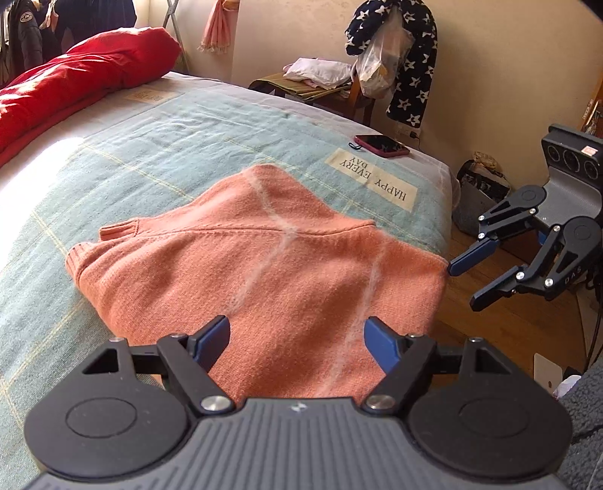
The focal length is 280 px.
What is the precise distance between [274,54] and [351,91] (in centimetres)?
72.0

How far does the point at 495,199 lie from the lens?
112.8cm

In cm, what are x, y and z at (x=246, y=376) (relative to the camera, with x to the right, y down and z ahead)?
(-3.3, 7.7, 16.1)

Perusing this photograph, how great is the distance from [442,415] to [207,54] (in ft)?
7.502

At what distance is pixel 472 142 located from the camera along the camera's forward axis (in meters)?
1.148

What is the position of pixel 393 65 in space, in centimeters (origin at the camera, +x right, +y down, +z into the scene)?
(35.2, -70.9, 83.0)

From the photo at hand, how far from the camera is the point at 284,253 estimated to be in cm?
23.4

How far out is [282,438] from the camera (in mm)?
48

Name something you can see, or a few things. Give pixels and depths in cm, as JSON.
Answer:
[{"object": "wooden floor", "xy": [501, 324], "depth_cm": 96.1}, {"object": "sweater", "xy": [260, 271], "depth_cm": 21.5}, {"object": "bed", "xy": [158, 151], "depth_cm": 35.6}]

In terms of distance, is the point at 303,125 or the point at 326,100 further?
the point at 326,100

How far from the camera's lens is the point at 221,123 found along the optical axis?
442 millimetres

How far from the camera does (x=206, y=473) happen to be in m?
0.037

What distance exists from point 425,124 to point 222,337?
4.873 feet

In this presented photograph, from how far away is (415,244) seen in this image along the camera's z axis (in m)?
0.319

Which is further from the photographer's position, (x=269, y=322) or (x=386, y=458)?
(x=269, y=322)

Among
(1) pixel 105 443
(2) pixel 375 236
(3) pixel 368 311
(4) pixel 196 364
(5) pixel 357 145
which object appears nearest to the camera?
(1) pixel 105 443

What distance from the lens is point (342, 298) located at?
8.47 inches

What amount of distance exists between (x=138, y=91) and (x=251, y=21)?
1.292m
